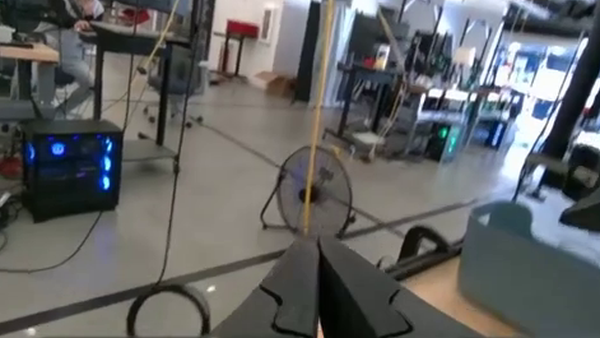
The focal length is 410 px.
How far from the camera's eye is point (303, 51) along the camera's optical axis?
643.5 cm

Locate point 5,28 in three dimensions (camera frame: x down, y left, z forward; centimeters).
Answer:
(-70.9, 148.5, 199.4)

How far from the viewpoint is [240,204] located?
287.0 centimetres

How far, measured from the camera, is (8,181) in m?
2.27

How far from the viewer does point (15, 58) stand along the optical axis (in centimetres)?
192.2

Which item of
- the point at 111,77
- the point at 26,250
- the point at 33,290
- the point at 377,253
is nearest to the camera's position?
the point at 33,290

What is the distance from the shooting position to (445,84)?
496.6cm

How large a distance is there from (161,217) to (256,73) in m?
4.51

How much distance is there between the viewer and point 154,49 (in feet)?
8.63

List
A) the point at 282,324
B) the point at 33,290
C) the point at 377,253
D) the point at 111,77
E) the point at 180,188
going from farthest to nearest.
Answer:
the point at 111,77
the point at 180,188
the point at 377,253
the point at 33,290
the point at 282,324

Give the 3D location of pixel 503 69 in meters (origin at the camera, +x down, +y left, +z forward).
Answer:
(-1.235, -2.526, 5.282)

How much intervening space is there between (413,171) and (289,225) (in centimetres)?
257.4

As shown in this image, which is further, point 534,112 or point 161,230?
point 534,112

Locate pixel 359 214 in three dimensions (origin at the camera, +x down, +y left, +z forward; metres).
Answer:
(0.351, -0.453, 3.187)

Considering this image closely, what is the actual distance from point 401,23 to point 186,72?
2.77 metres

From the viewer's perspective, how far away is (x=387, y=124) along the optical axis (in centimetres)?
508.3

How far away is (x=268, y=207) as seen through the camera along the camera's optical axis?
290.6 centimetres

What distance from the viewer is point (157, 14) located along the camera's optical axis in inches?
109.85

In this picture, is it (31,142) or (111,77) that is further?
(111,77)

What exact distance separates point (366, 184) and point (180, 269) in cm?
231.9

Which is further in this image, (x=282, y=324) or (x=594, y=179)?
(x=594, y=179)

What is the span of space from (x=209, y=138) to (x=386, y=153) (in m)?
2.19

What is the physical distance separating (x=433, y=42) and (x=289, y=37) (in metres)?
2.31
